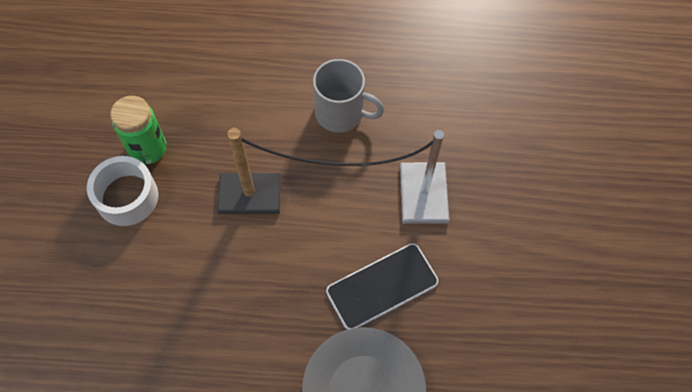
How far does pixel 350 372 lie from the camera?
102.3cm

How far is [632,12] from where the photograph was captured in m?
1.292

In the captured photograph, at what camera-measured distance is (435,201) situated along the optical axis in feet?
3.677

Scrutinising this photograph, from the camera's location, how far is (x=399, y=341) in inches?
40.39

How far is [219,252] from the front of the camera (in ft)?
3.604

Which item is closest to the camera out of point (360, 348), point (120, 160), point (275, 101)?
point (360, 348)

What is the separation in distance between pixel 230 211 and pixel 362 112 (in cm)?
26.3

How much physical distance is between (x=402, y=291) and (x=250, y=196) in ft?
0.894

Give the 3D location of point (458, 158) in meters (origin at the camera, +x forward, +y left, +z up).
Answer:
(1.168, -0.179, 0.059)

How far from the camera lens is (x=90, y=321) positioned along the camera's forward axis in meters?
1.053

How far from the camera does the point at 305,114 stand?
119.9 centimetres

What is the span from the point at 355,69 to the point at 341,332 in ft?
1.326

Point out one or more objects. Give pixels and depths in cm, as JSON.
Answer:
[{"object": "phone", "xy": [382, 287], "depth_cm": 107.0}]

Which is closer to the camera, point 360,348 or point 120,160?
point 360,348

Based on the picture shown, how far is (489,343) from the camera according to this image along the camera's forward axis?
3.432 feet

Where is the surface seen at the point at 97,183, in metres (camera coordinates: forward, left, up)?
(1.106, 0.375, 0.019)

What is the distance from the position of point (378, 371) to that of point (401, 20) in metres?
0.610

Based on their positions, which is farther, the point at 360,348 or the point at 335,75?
the point at 335,75
